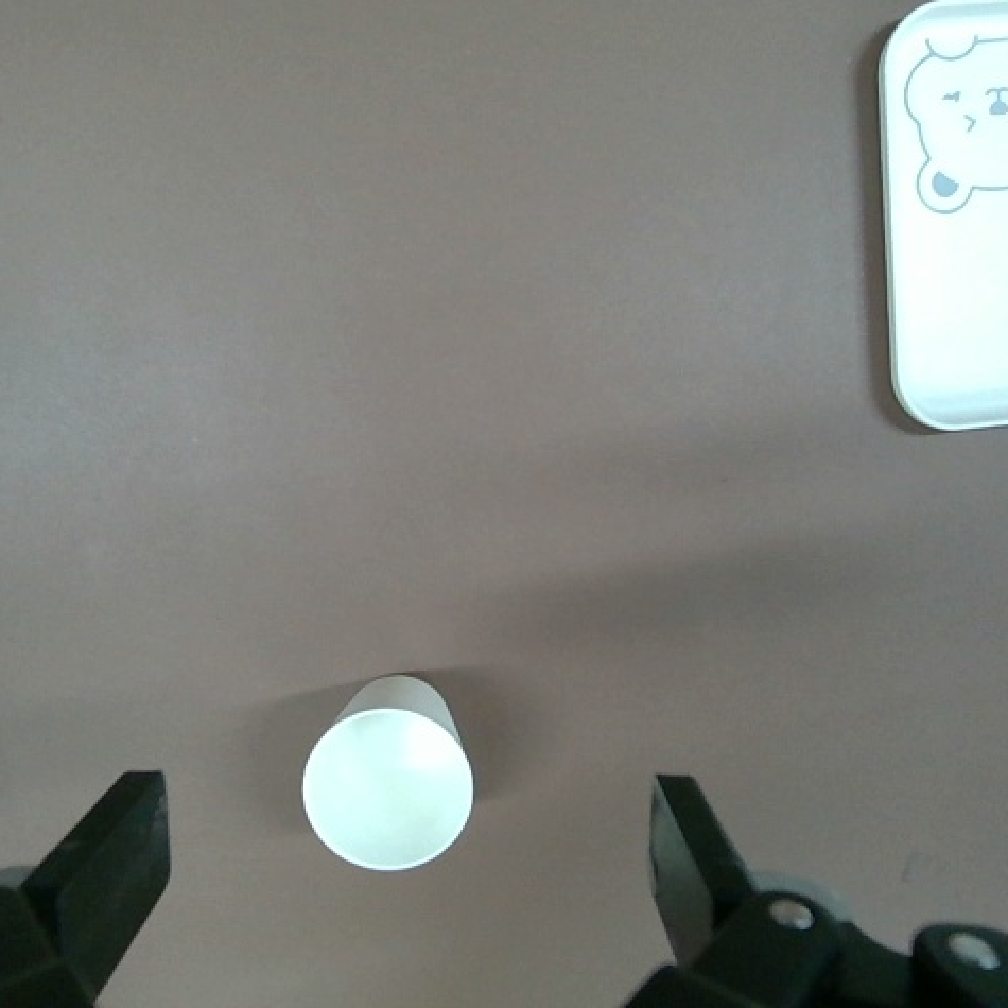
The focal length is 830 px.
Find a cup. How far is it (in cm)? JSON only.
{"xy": [391, 773], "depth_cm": 37.6}
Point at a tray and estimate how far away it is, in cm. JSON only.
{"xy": [1002, 90], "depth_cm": 43.5}
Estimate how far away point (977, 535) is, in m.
0.46
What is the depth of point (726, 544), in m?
0.45
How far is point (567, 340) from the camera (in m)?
0.44
